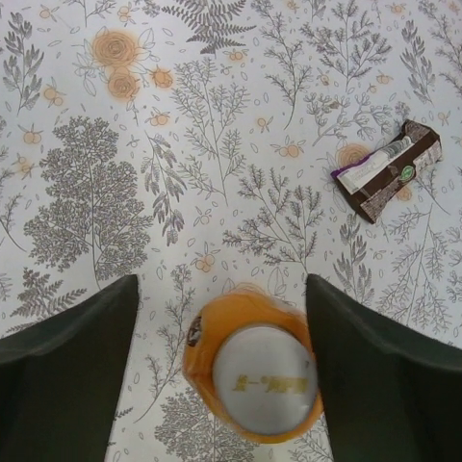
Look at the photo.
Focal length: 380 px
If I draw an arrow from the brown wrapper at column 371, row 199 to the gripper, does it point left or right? Left
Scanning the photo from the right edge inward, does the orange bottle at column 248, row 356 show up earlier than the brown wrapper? No
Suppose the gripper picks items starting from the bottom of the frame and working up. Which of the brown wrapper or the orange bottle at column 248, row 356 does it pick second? The brown wrapper
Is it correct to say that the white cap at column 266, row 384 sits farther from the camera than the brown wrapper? No
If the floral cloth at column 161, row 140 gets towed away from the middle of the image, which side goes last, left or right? Right
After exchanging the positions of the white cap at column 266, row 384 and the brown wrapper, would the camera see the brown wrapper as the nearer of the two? Yes
